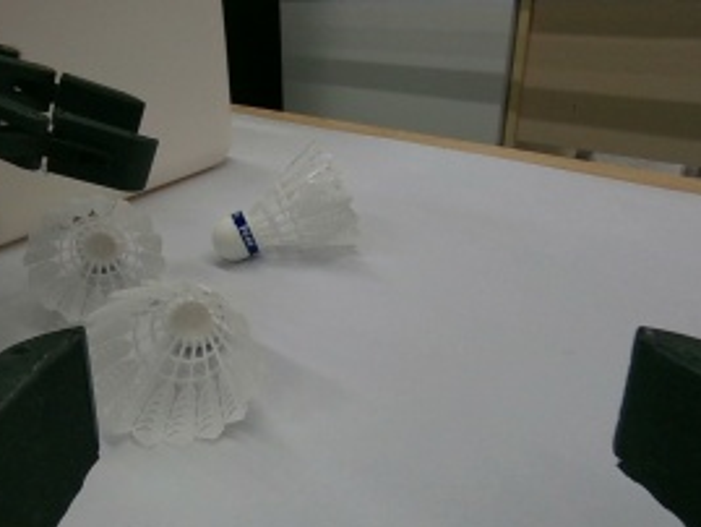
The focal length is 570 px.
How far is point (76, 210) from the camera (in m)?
0.275
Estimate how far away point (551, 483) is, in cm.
18.2
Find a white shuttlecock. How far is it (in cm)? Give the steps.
Location: (95, 243)
Endpoints: (30, 286), (147, 219)
Size in the image = sqrt((147 - 30)**2 + (286 - 219)**2) = 135 px
Real size ~ 6.6 cm
Depth = focal length * real size / size in the image = 570 * 6.6 / 135 = 27.9 cm
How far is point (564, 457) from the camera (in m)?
0.191
